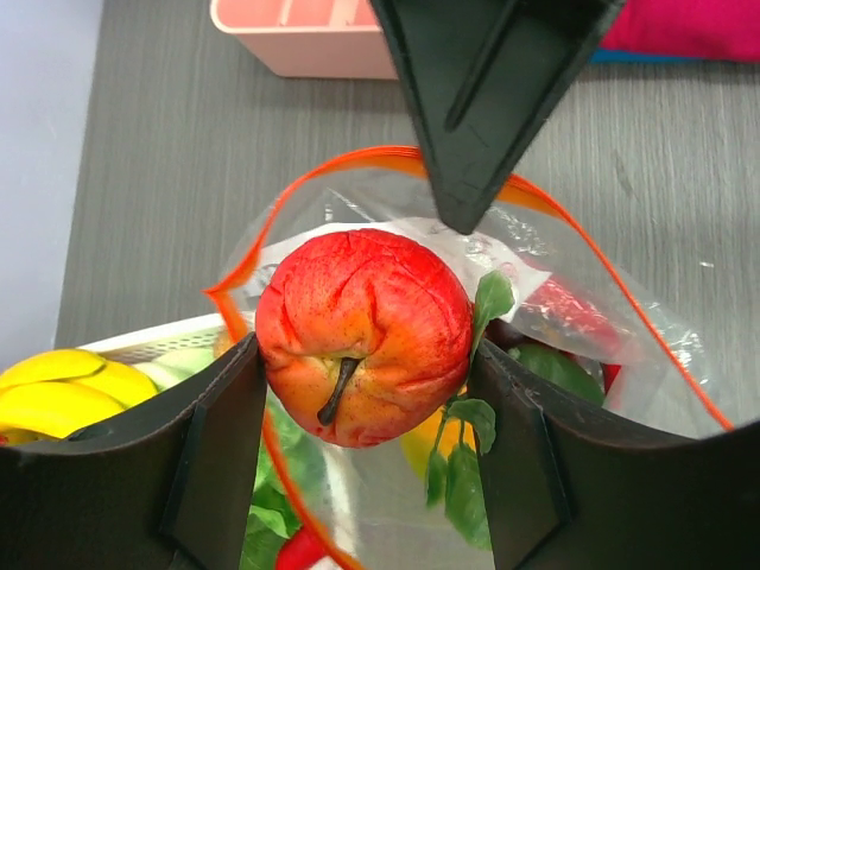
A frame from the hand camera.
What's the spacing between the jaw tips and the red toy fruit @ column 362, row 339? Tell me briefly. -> Estimated at 1.2 inches.
